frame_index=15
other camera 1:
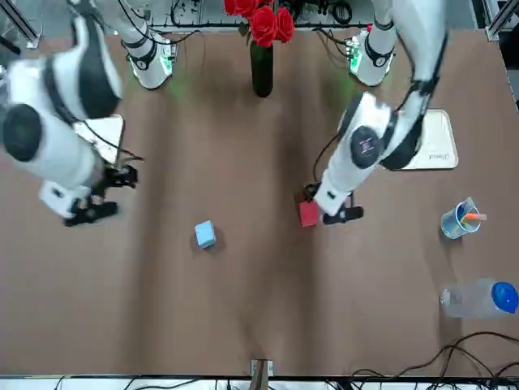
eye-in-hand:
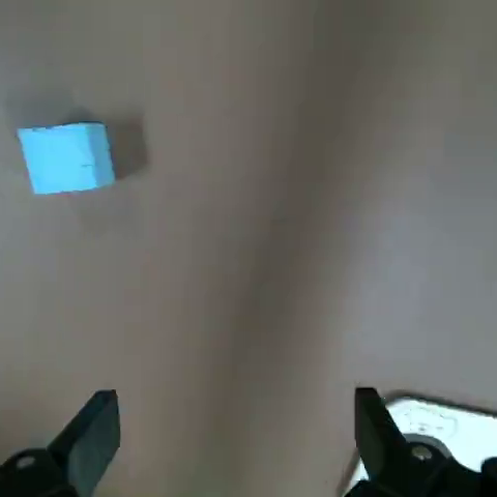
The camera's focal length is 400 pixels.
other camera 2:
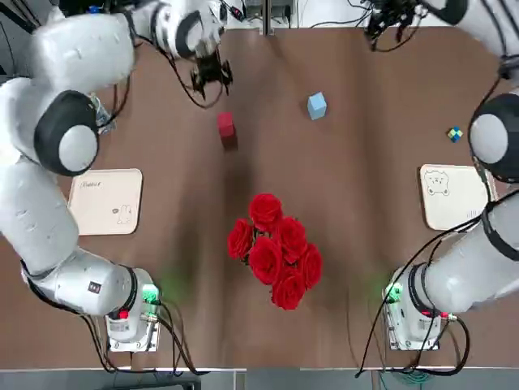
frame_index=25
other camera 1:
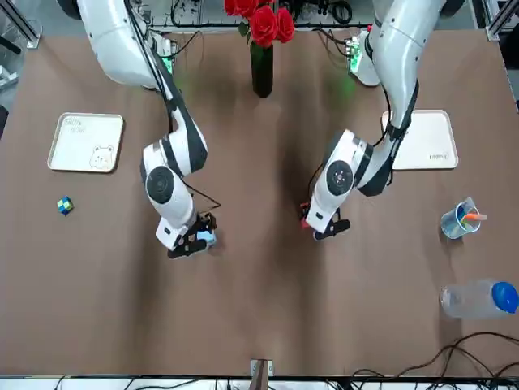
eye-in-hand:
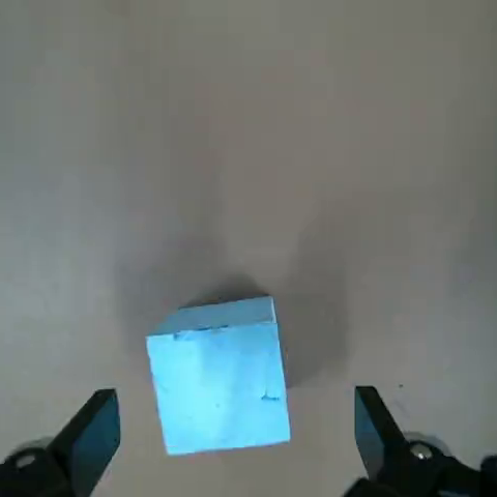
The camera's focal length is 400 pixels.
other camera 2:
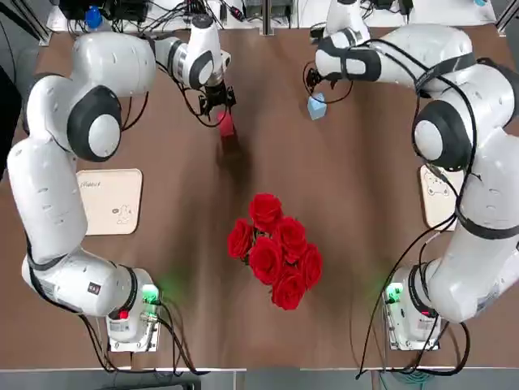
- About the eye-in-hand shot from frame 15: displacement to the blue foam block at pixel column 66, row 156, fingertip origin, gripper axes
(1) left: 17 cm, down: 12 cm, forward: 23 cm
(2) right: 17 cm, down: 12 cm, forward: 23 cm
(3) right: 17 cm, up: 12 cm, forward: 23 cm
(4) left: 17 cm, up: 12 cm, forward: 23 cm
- 4
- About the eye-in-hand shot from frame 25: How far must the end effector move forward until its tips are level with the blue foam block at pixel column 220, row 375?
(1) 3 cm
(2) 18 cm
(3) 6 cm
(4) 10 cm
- 1
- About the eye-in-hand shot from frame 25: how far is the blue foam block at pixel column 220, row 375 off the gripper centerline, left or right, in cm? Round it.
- left: 1 cm
